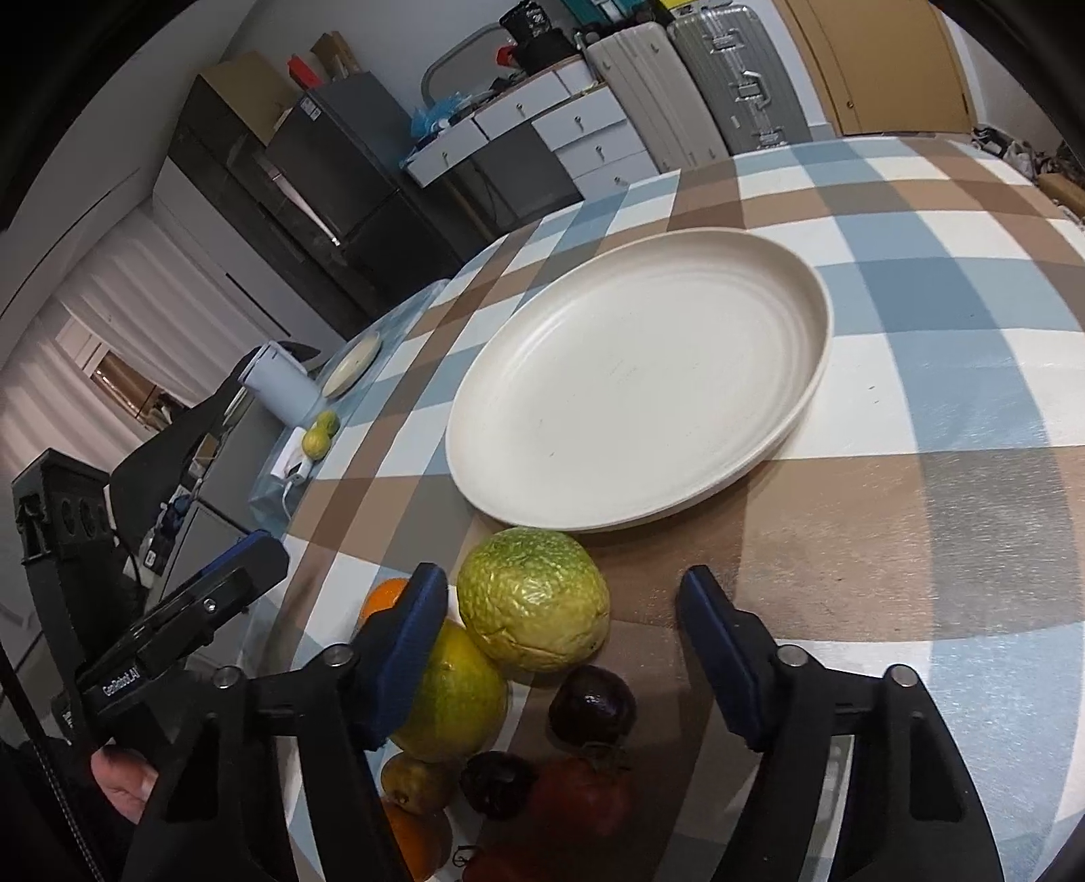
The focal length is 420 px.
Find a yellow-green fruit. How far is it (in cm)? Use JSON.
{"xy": [533, 595], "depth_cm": 10.9}
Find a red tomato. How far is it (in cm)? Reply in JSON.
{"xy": [578, 800], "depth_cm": 8.2}
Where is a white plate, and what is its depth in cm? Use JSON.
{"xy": [657, 372], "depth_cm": 19.4}
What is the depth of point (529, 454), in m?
0.206
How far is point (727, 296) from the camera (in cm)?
19.5
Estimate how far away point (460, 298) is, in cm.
44.8
